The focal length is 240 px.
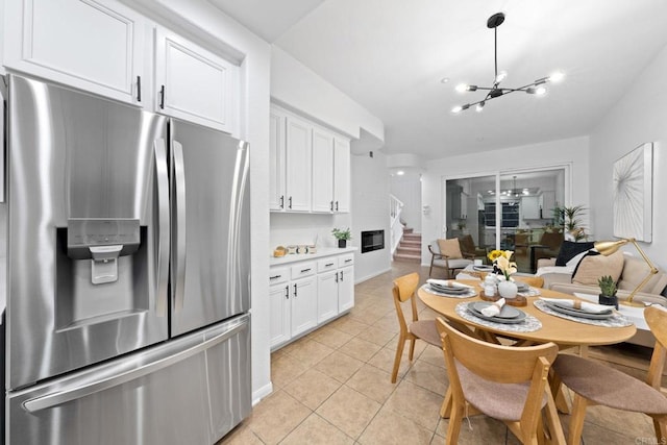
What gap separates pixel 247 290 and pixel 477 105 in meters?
3.20

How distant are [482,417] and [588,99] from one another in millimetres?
4473

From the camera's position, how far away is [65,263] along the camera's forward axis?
101cm

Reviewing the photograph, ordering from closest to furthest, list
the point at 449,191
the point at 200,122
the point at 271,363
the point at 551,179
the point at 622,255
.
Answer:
the point at 200,122 < the point at 271,363 < the point at 622,255 < the point at 551,179 < the point at 449,191

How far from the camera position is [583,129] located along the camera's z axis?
184 inches

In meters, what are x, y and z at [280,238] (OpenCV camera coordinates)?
(-0.66, 0.20, 3.08)

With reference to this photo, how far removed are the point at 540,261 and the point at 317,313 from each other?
450 cm

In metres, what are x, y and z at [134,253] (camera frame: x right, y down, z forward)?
(-0.96, 0.15, 1.18)

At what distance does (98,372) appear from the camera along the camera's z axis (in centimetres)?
101

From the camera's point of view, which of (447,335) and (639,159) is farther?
(639,159)

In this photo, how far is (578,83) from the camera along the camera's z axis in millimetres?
3105

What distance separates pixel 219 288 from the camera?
1412 mm

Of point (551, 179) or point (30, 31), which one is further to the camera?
point (551, 179)

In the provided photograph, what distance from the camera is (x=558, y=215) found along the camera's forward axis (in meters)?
5.21

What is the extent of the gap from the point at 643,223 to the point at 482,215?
11.2 feet

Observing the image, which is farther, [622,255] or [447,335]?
[622,255]

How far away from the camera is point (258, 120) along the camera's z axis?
182 cm

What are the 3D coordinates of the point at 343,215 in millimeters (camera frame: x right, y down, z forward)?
(166, -122, 4105)

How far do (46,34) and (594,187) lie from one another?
7.21 metres

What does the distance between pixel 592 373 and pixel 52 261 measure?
2.61 metres

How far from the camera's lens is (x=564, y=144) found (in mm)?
5211

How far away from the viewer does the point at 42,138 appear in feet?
2.95

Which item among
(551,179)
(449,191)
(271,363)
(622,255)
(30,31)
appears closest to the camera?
(30,31)
